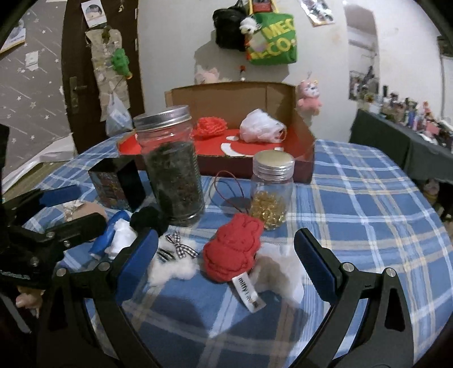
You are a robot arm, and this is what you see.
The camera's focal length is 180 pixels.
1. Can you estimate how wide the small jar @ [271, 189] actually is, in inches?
Approx. 1.7 in.
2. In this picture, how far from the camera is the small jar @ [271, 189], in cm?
Approx. 16.0 cm.
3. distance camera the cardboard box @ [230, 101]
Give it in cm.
Approx. 45.5 cm.
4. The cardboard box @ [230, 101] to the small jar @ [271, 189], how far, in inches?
Approx. 14.8 in.
